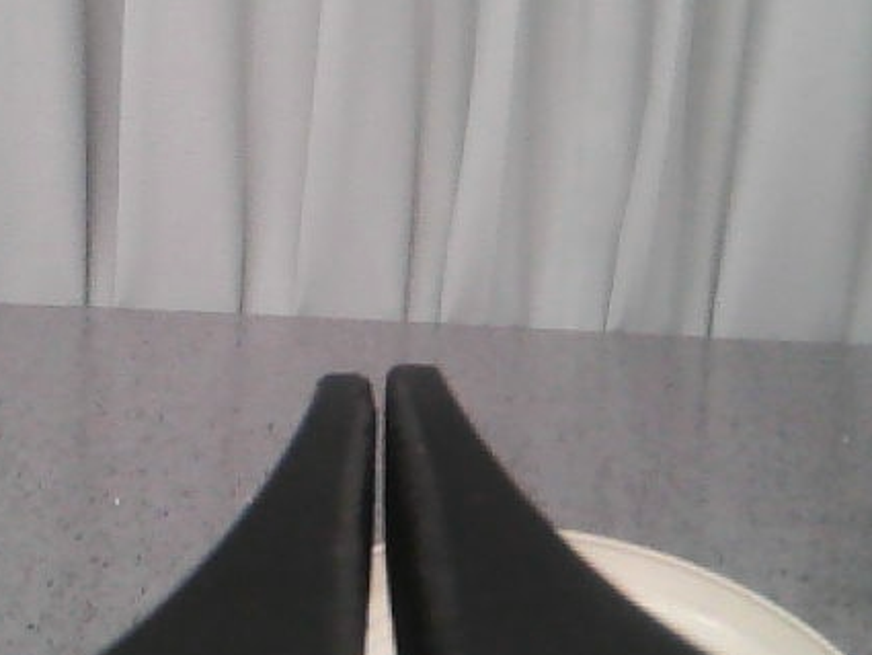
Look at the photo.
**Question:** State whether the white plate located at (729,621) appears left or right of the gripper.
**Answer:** right

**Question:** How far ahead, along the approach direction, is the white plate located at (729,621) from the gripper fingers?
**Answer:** ~182 millimetres

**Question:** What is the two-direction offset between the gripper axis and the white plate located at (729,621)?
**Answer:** right: 130 millimetres and down: 211 millimetres

